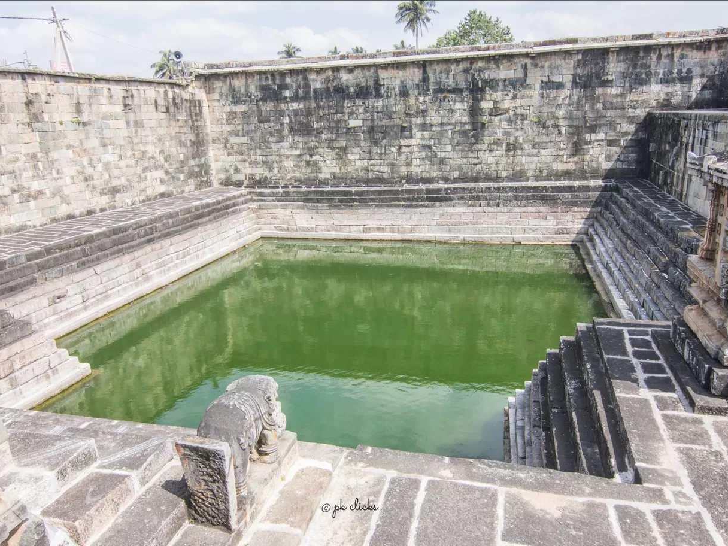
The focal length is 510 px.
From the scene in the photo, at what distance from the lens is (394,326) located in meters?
7.57

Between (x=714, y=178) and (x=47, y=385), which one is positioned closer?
(x=714, y=178)

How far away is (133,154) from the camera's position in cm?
1077

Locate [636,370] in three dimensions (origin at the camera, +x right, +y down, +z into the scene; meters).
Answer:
(1.99, 0.71, 3.81)

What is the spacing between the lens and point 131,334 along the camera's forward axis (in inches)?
295

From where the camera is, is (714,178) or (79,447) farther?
(714,178)

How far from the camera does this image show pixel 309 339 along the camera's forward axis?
724 cm

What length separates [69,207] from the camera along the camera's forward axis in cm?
935

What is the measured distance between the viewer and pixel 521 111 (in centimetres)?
1150

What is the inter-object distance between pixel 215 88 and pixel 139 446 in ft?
38.4

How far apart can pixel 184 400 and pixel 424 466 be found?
11.9 ft

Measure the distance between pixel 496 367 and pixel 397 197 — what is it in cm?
647

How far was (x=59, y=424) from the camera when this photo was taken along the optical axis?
12.1 ft

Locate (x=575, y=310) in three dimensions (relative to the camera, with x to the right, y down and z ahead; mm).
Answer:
(3145, 557, 7748)

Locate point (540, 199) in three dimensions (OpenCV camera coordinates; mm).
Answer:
(3830, -1591, 11236)

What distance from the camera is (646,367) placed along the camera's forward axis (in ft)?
12.6

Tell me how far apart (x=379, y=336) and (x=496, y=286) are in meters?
2.80

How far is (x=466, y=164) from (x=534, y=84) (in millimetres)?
2197

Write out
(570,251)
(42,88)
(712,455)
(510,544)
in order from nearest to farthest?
1. (510,544)
2. (712,455)
3. (42,88)
4. (570,251)

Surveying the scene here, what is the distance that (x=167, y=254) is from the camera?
956 cm

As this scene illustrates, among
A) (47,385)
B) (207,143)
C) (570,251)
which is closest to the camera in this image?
(47,385)

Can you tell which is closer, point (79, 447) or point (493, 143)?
point (79, 447)

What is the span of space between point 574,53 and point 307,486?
1091cm
